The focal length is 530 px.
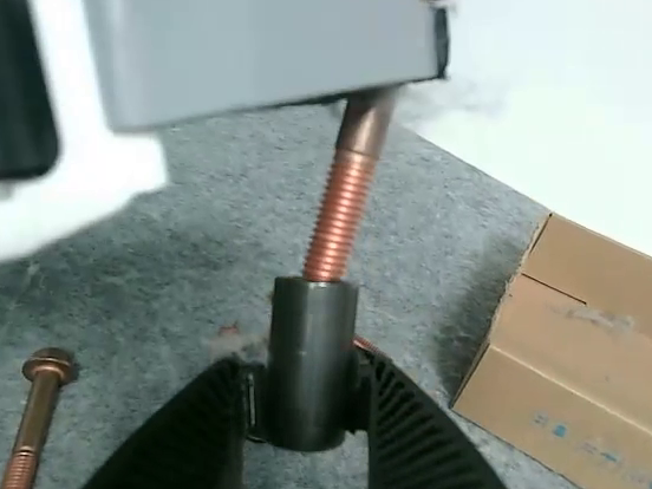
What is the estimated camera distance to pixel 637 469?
22.8 cm

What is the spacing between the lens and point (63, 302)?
27.0 cm

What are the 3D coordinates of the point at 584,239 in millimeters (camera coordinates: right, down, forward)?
(168, -3, 345)

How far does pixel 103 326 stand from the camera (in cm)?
26.4

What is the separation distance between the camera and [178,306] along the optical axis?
28.5 cm

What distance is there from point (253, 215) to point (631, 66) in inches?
11.97

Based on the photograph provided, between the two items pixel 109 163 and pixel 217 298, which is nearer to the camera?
pixel 109 163

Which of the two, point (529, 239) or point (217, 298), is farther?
point (529, 239)

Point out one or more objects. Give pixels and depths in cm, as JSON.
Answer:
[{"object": "box", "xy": [604, 377], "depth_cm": 31.1}, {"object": "loose bolt", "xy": [23, 438], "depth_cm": 20.4}, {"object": "dark sleeve", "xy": [308, 369], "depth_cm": 11.3}]

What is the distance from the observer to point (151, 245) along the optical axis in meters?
0.320

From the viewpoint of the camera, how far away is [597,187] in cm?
44.5

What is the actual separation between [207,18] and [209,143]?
379 millimetres

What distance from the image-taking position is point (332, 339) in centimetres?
11.4

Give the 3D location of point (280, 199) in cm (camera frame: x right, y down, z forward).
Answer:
(-3.3, -3.3, 39.1)

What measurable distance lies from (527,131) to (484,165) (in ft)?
0.171

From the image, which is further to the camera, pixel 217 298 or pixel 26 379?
pixel 217 298

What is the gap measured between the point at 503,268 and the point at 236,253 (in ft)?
0.630

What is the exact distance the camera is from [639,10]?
38.6 cm
